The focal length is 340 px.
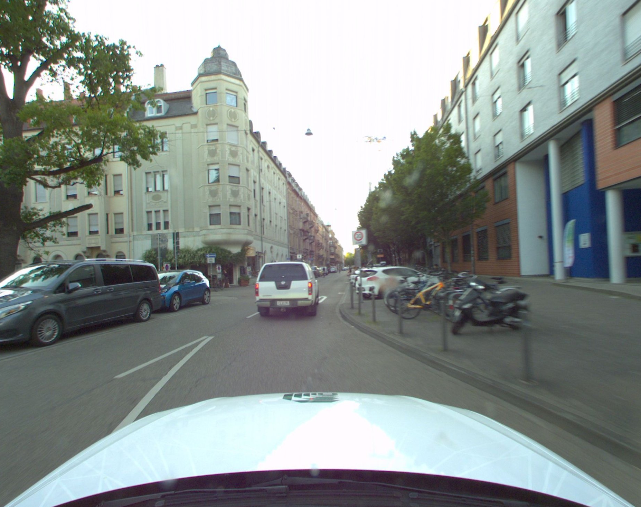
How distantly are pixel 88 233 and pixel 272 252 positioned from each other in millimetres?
19872

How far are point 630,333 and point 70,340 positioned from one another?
11.0 m

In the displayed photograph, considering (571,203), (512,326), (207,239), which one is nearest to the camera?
(512,326)

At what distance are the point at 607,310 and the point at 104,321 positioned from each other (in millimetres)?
12502

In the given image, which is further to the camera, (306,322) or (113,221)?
(113,221)

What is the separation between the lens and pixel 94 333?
8202 mm

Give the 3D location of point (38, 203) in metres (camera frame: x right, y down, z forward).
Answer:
(-27.78, -4.83, 31.74)

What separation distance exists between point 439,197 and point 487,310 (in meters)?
15.5

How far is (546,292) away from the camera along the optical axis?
41.1 ft

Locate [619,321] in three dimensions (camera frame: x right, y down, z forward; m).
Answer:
(5.80, 1.32, 6.81)

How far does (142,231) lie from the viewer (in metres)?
30.5

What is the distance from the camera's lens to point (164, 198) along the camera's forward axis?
3040 centimetres

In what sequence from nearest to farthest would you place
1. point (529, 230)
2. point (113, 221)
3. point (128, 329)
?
point (128, 329)
point (529, 230)
point (113, 221)

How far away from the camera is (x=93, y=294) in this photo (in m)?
8.02

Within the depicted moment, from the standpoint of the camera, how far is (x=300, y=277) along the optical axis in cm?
979

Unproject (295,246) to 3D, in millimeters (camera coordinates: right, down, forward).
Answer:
(-4479, -1034, 55665)

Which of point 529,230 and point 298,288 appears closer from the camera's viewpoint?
point 298,288

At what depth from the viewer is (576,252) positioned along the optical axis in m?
16.2

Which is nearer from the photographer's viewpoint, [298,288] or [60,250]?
[298,288]

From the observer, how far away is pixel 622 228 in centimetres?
1328

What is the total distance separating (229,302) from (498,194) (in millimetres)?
19414

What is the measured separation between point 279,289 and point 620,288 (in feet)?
34.8

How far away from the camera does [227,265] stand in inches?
1167
